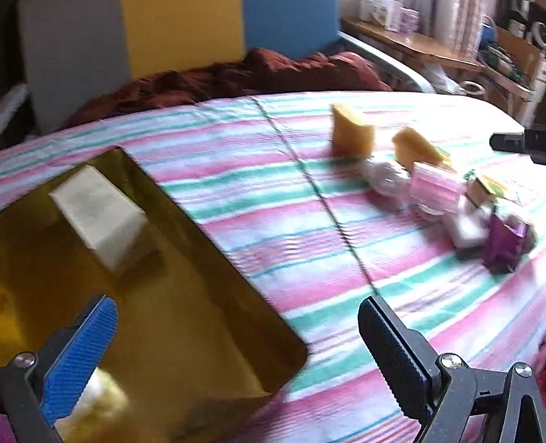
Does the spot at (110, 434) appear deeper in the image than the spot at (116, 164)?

Nope.

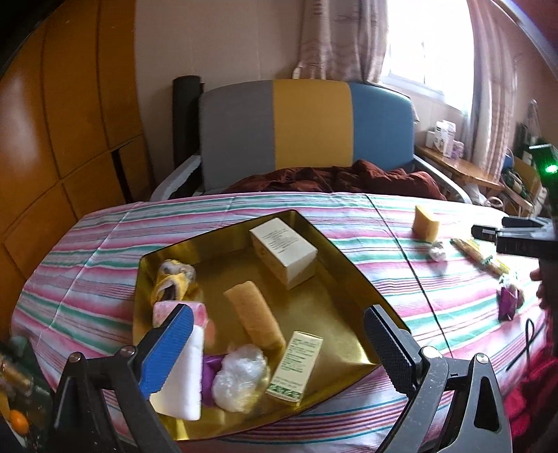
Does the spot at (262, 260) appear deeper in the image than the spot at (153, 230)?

Nope.

